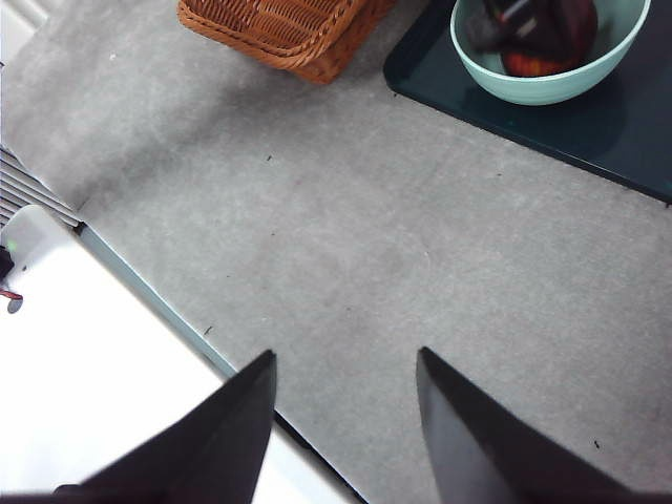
Kindly provide the distance between the basket near column 282, row 29 and the white ledge near column 95, row 400. Report lengths in cm. Roughly is fine.
37 cm.
Kindly provide the distance between the surface at column 43, row 465 and the surface at column 568, row 187. Report lengths in cm. Roughly is fine.
45 cm.
Kindly provide the distance between the surface at column 50, row 385 and the surface at column 37, row 336. Report lengths in cm. Roughly is fine.
6 cm.
Kindly provide the distance between the surface at column 40, row 47 and the surface at column 225, row 282. Report lengths in cm. Roughly is fine.
50 cm.
How much further from the lens than the white ledge near column 95, row 400 is the basket near column 282, row 29 in cm? Roughly is fine.
8 cm.
How far back from the lens is the surface at column 37, row 336 in cm? Roughly is fine.
43 cm.
